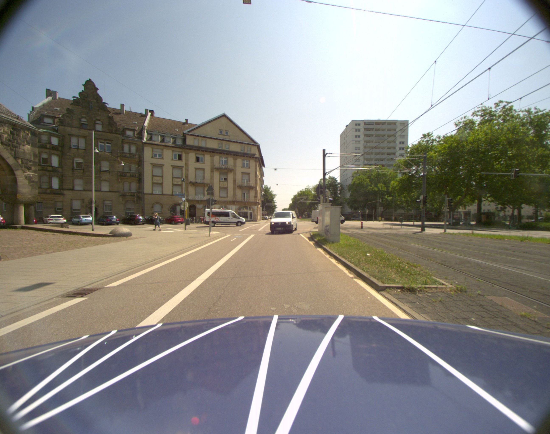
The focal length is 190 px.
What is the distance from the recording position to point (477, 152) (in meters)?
28.9

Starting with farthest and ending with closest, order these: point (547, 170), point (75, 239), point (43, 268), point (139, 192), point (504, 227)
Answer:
point (547, 170) > point (139, 192) > point (504, 227) > point (75, 239) > point (43, 268)

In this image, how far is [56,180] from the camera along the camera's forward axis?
3172 cm

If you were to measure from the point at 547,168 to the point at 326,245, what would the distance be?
63.6 meters

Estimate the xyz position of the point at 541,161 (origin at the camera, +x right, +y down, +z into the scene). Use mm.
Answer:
(44058, -9529, 32083)

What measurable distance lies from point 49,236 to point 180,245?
794 centimetres

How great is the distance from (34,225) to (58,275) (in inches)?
445

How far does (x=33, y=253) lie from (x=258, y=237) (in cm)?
1093

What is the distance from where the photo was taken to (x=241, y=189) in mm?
44953

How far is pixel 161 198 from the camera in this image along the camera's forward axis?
38.3 m

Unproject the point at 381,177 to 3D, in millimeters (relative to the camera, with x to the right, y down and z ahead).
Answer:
(40534, -15834, 74054)

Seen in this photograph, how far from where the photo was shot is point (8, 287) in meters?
4.64

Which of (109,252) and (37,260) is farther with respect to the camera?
(109,252)

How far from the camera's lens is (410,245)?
987 cm

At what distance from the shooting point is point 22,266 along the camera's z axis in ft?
20.6

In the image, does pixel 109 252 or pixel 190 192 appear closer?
pixel 109 252

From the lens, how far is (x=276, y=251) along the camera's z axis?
886 centimetres

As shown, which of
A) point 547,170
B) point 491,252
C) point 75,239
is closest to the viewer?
point 491,252

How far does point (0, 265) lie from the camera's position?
6381 mm

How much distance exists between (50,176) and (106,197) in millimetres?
7369

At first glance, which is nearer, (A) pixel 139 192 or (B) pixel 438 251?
(B) pixel 438 251

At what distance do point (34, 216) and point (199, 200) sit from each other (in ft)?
93.3

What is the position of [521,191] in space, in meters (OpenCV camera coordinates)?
(36.92, -4.20, 29.00)
